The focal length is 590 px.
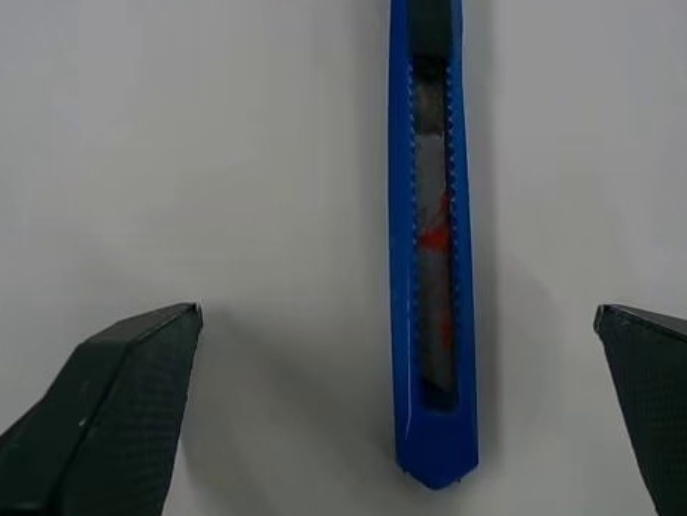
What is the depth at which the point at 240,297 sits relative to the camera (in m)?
0.105

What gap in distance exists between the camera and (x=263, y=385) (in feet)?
0.339

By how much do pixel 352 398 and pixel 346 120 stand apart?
5.3 centimetres

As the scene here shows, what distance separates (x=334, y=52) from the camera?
0.379 ft

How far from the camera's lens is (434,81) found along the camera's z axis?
11.2 centimetres

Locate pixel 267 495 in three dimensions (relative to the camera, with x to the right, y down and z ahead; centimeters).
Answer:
(-1.3, 4.1, 10.1)

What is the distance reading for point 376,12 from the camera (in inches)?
4.66

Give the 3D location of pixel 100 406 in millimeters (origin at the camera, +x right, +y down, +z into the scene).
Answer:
(-27, 16, 64)

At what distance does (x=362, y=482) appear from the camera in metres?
0.102

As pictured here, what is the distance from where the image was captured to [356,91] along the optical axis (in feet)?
0.375

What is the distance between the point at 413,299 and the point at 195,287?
39mm

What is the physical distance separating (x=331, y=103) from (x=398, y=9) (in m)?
0.023

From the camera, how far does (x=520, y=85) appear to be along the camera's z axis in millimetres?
119

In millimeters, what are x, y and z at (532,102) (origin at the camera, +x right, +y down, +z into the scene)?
(39, -32, 119)

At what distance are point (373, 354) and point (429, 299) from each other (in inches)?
0.56

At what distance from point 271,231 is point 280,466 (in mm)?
42

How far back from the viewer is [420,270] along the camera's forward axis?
10.5 centimetres
